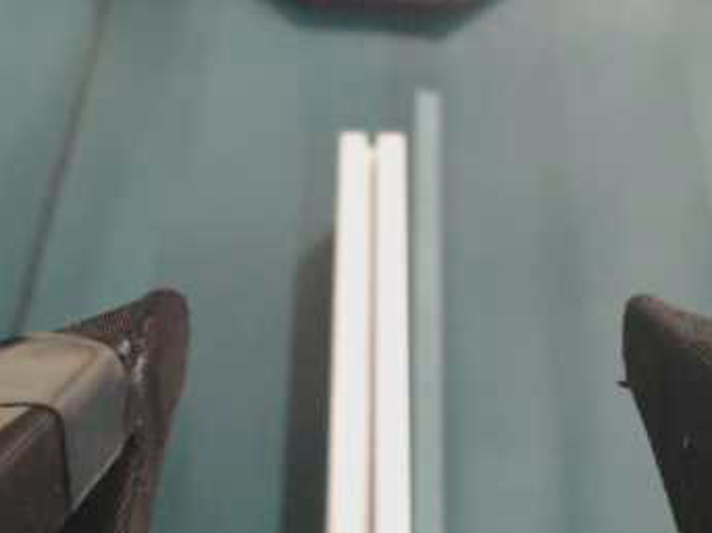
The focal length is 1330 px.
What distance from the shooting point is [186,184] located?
2.293 ft

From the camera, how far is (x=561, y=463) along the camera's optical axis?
585mm

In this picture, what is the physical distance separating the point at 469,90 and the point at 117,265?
0.756ft

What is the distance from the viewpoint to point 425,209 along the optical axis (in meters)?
0.688

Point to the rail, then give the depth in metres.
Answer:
(367,434), 0.564 metres

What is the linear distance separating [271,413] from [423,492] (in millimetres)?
79

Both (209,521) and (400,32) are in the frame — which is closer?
(209,521)

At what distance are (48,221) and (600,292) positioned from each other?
279 millimetres

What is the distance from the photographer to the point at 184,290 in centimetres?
64.8

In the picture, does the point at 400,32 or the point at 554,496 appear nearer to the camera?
the point at 554,496

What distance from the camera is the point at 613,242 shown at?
2.240 ft

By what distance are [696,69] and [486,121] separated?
14.9cm

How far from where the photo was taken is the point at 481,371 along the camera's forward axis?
24.41 inches

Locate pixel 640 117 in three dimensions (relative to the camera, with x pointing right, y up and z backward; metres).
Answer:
(0.161, 0.085, -0.750)

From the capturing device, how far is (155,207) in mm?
687

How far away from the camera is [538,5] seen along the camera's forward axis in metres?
0.819

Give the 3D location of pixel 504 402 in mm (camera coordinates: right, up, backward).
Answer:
(68, -62, -607)
